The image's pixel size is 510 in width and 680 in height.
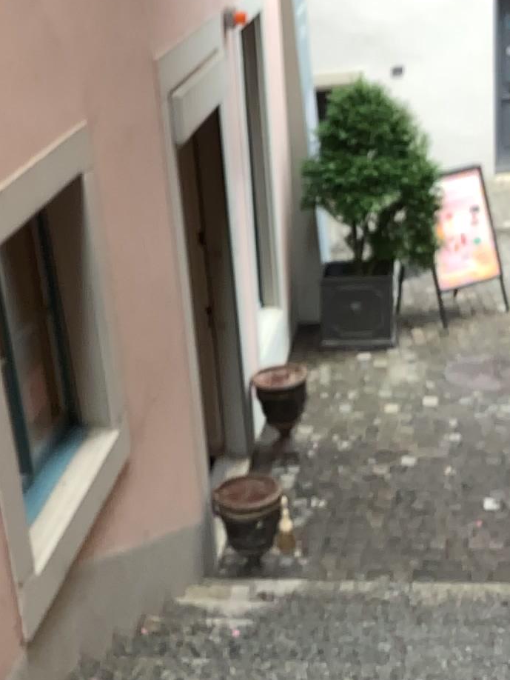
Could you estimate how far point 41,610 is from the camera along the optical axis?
3694 mm

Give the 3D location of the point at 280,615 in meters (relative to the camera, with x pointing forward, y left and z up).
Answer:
(4.45, -0.09, -1.03)

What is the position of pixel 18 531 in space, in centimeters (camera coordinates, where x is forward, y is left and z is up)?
(333, 66, -54)

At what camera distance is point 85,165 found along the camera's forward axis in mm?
3918

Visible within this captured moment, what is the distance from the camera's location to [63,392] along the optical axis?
12.8ft

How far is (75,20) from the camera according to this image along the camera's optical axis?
3.94 m

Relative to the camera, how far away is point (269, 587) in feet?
16.3

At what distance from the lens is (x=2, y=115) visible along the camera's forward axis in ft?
10.7

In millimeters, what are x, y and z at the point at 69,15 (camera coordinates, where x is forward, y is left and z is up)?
(3870, 601, 1049)

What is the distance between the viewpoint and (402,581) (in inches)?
194

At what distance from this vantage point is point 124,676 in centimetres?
374

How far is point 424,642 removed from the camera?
3963 millimetres
